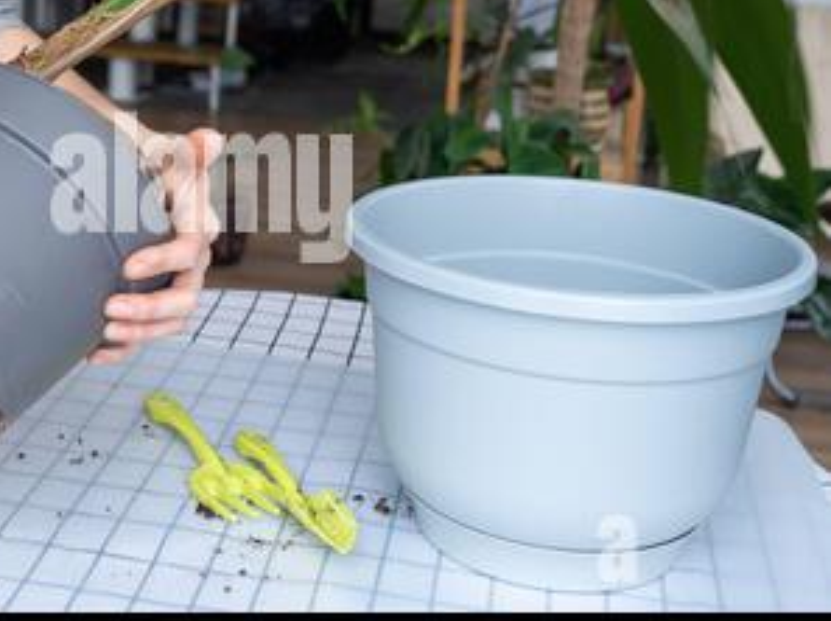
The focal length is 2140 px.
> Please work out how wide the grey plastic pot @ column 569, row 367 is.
23.5 cm
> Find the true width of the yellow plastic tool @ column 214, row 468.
2.8 cm
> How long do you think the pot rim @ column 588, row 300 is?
25.9 cm
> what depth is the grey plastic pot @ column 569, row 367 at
119.7 cm
